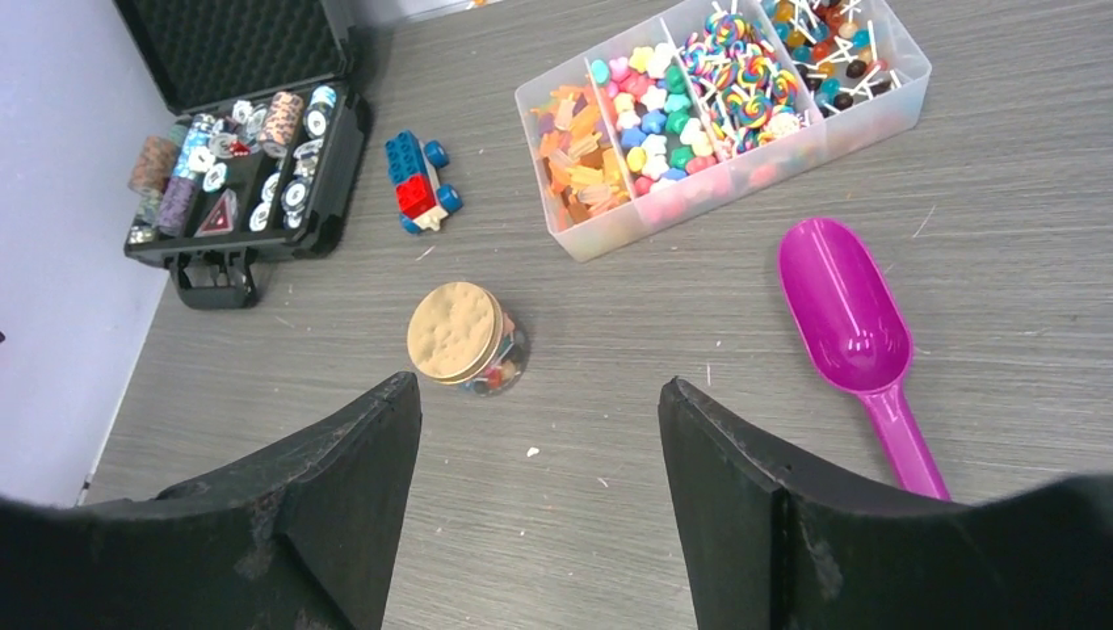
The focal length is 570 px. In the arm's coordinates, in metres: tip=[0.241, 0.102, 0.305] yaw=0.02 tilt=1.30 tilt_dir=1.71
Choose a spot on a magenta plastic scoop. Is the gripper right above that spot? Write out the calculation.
Magenta plastic scoop: at (856, 335)
Spot straight below the gripper: (713, 498)
Offset right in the picture ≈ 0.106 m
Offset up in the picture ≈ 0.089 m
Picture right, in the arm's axes = (cos(yaw), sin(yaw)) = (cos(0.02), sin(0.02)) = (1.000, 0.020)
Picture up, in the arm's axes = (-sin(yaw), cos(yaw)) = (-0.020, 1.000)
Move = offset right × picture right + offset up × picture up = 0.106 × (1.000, 0.020) + 0.089 × (-0.020, 1.000) = (0.104, 0.091) m
Goal = tip + move = (0.241, 0.102) + (0.104, 0.091) = (0.345, 0.193) m
Length of the move = √(0.104² + 0.091²) = 0.138 m
Lined up (within 0.02 m)? 0.138 ≥ 0.02, so no
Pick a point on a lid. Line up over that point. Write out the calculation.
Lid: at (453, 335)
Spot straight below the gripper: (713, 498)
Offset right in the picture ≈ -0.177 m
Offset up in the picture ≈ 0.126 m
Picture right, in the arm's axes = (cos(yaw), sin(yaw)) = (cos(0.02), sin(0.02)) = (1.000, 0.020)
Picture up, in the arm's axes = (-sin(yaw), cos(yaw)) = (-0.020, 1.000)
Move = offset right × picture right + offset up × picture up = -0.177 × (1.000, 0.020) + 0.126 × (-0.020, 1.000) = (-0.180, 0.122) m
Goal = tip + move = (0.241, 0.102) + (-0.180, 0.122) = (0.061, 0.224) m
Length of the move = √((-0.180)² + 0.122²) = 0.217 m
Lined up already (within 0.02 m)? 0.217 ≥ 0.02, so no
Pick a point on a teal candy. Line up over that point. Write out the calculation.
Teal candy: at (600, 72)
Spot straight below the gripper: (713, 498)
Offset right in the picture ≈ -0.050 m
Offset up in the picture ≈ 0.365 m
Picture right, in the arm's axes = (cos(yaw), sin(yaw)) = (cos(0.02), sin(0.02)) = (1.000, 0.020)
Picture up, in the arm's axes = (-sin(yaw), cos(yaw)) = (-0.020, 1.000)
Move = offset right × picture right + offset up × picture up = -0.050 × (1.000, 0.020) + 0.365 × (-0.020, 1.000) = (-0.057, 0.364) m
Goal = tip + move = (0.241, 0.102) + (-0.057, 0.364) = (0.184, 0.466) m
Length of the move = √((-0.057)² + 0.364²) = 0.368 m
Lined up already (within 0.02 m)? 0.368 ≥ 0.02, so no
